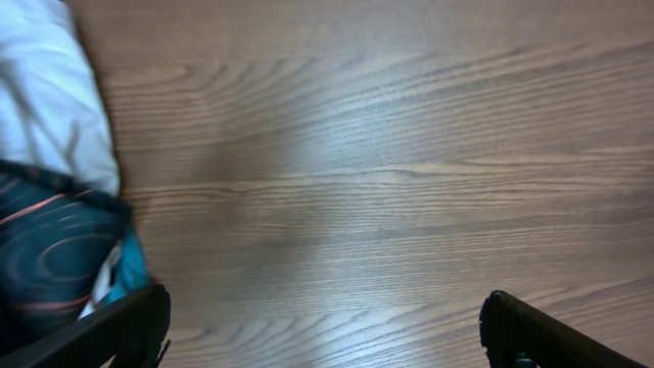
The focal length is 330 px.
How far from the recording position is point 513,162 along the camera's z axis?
378 mm

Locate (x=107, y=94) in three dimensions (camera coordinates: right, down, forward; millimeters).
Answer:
(-226, -93, 337)

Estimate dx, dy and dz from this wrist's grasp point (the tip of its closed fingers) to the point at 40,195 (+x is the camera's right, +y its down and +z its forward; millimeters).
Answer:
(-211, -26, 146)

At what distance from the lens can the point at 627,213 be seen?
0.395 m

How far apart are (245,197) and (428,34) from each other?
265 mm

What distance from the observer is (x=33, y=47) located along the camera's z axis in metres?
0.276

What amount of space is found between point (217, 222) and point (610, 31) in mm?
488

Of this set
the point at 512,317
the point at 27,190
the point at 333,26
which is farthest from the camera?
the point at 333,26

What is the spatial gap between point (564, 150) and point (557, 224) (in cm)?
8.7

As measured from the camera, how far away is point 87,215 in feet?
0.836

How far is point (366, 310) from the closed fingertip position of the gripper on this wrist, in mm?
310

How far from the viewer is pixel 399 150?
1.201 feet

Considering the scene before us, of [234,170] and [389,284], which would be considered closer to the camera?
[234,170]

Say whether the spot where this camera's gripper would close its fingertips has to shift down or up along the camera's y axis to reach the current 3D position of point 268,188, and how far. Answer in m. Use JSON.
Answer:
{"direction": "up", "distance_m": 0.030}

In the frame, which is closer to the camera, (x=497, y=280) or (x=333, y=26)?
(x=333, y=26)

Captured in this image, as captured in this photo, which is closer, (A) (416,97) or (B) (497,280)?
(A) (416,97)

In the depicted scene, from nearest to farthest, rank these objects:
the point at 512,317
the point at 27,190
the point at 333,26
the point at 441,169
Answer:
the point at 512,317 → the point at 27,190 → the point at 333,26 → the point at 441,169

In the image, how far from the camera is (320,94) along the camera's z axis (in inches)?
13.93

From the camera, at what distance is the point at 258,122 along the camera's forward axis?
0.351 metres

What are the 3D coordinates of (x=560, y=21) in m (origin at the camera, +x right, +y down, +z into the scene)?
(0.259, -0.182, 0.366)

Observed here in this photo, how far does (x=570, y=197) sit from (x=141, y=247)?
490 millimetres

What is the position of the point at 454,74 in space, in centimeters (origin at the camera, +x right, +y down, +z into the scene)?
(13.8, -12.2, 36.3)

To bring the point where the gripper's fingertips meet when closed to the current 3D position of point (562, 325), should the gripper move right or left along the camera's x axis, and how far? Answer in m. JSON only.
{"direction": "right", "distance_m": 0.051}

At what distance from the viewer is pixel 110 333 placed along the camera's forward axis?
0.071m

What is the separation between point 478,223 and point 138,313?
0.373 metres

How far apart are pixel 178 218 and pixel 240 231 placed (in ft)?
0.221

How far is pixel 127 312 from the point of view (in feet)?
0.248
